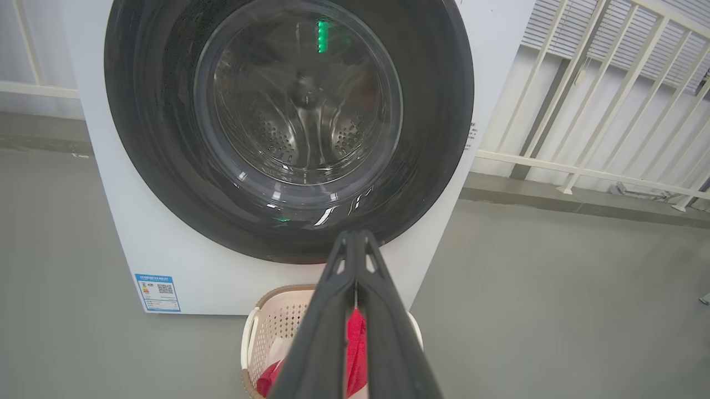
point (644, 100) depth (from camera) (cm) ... 128.6
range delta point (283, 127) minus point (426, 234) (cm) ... -8.8
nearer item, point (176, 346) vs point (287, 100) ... point (287, 100)
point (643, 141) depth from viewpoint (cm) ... 141.8
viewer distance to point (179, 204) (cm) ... 39.8
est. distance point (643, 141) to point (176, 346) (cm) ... 223.2
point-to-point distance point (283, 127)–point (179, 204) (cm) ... 19.3
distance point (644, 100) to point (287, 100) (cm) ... 183.6
